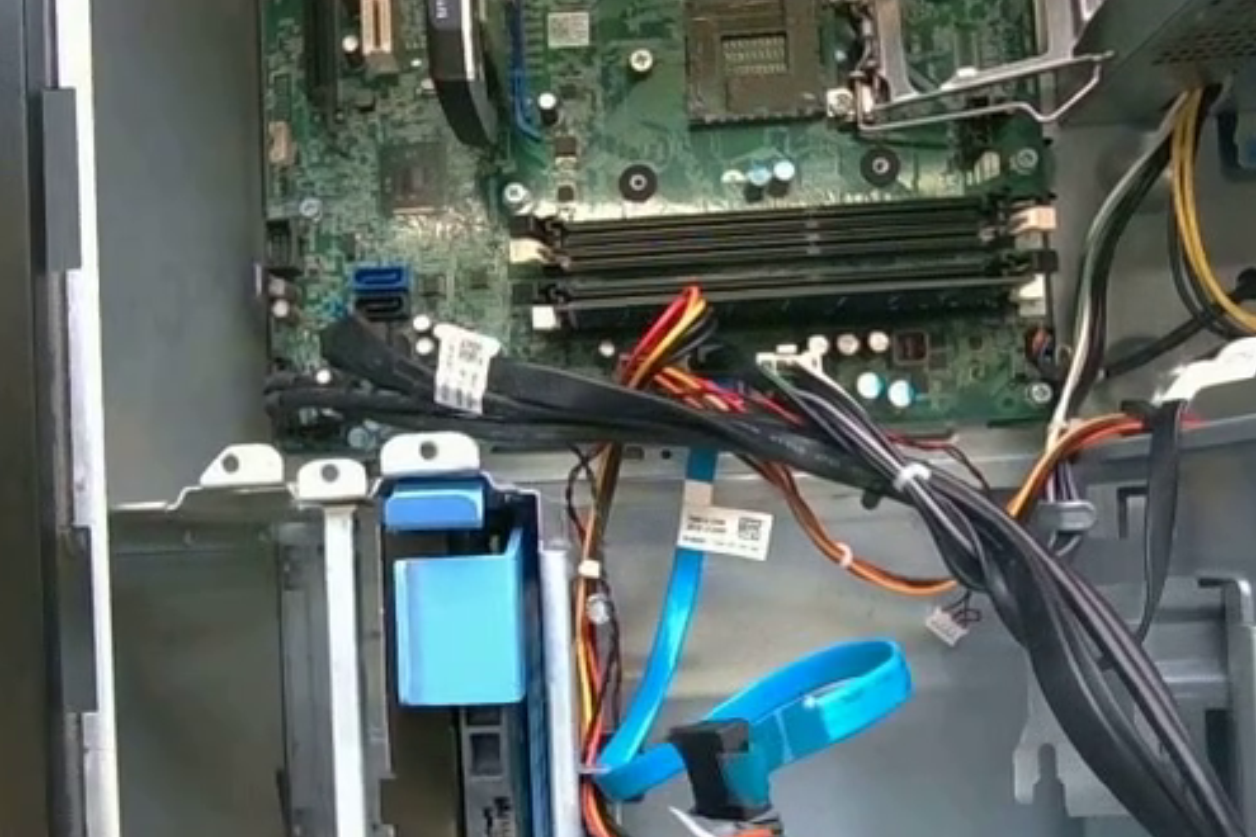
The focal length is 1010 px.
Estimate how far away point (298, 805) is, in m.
0.33
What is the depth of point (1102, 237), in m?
0.30
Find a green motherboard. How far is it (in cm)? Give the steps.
Location: (666, 49)
Endpoints: (265, 159), (1046, 159)
Size in the image = 1046 - 265 = 781 px
True size ≈ 24.3 cm
Depth = focal length * true size / size in the image = 1010 * 24.3 / 781 = 31.4 cm
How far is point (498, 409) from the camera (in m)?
0.25
